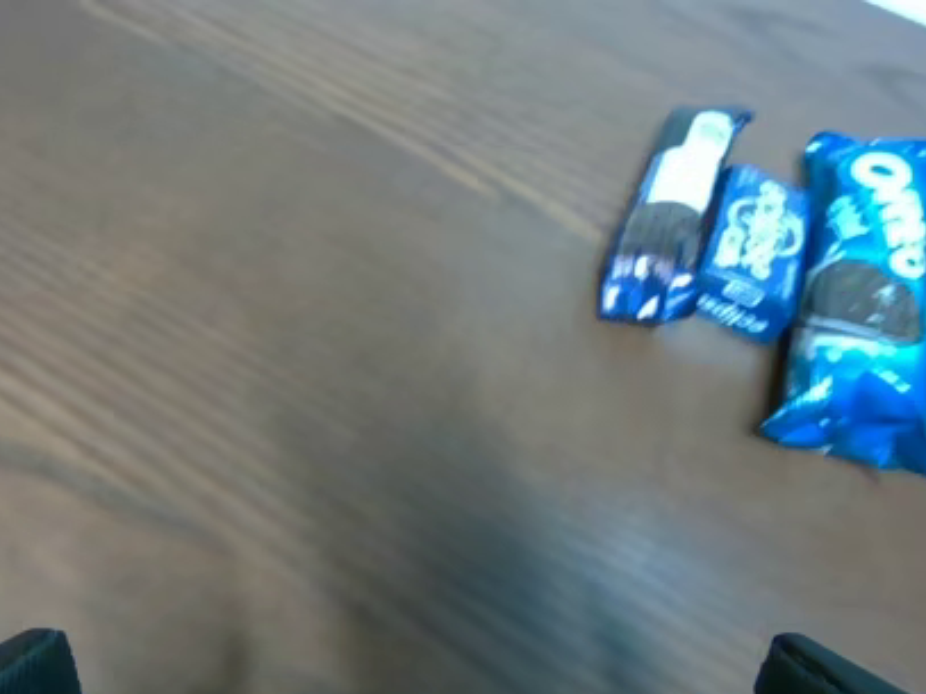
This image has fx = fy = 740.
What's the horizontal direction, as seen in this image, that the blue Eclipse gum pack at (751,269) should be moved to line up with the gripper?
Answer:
left
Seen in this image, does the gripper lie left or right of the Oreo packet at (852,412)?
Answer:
left
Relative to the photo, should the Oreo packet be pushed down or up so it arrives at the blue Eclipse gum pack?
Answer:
up
